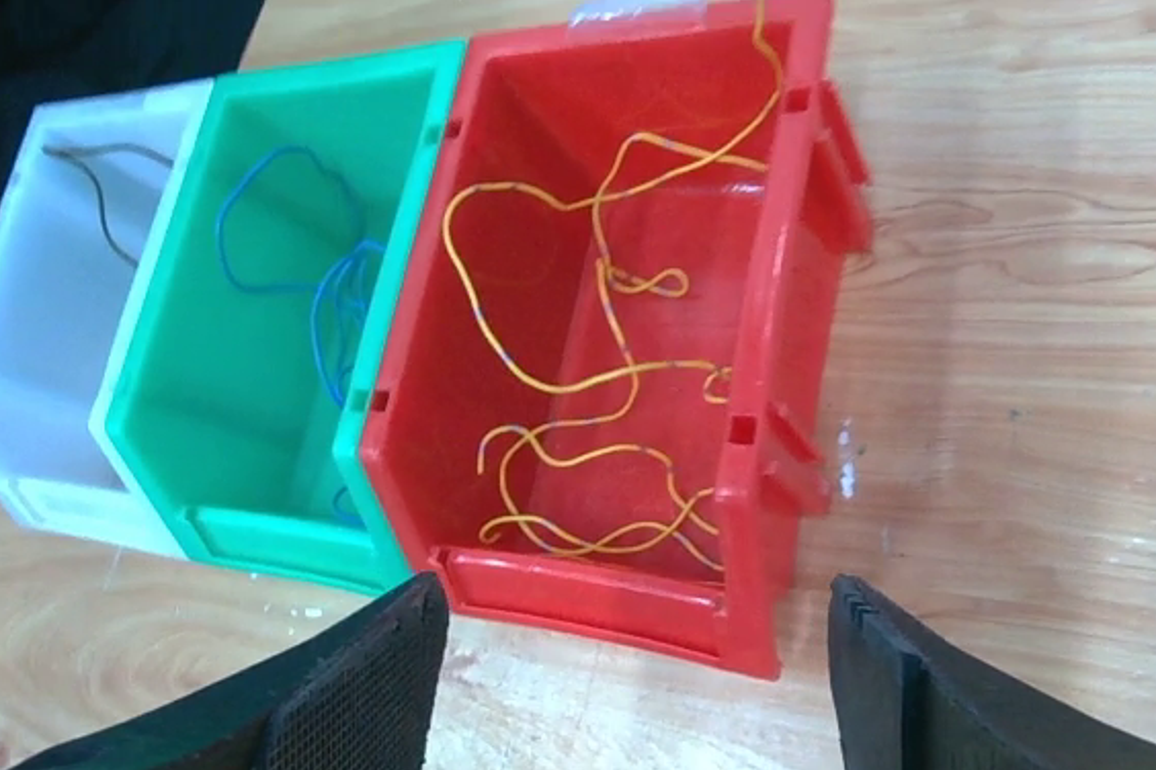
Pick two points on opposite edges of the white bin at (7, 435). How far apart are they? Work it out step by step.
Actual span ≈ 18.4 cm
Edges: (52, 530), (78, 101)
Span in pixels = √((78 − 52)² + (530 − 101)²) = 430 px
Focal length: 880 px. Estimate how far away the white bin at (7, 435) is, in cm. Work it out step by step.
Depth = focal length × actual span ÷ span in pixels = 880 × 18.4 ÷ 430 = 37.7 cm
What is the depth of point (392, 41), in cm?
42.1
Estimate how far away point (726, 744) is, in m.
0.271
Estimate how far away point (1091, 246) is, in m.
0.263
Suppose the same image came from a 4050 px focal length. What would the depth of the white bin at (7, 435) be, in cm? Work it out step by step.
Depth = focal length × actual span ÷ span in pixels = 4050 × 18.4 ÷ 430 = 173.3 cm
